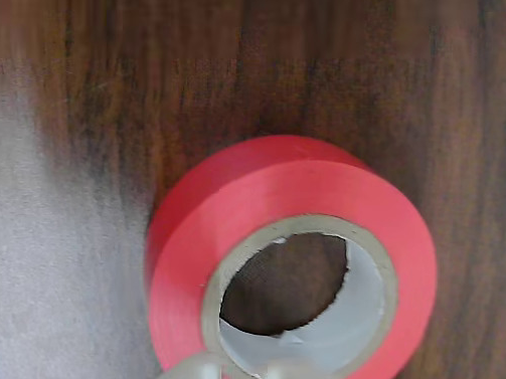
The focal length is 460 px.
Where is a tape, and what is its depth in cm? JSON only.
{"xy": [270, 189], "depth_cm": 8.9}
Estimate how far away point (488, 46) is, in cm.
10.9
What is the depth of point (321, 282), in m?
0.12
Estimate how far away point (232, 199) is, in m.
0.09
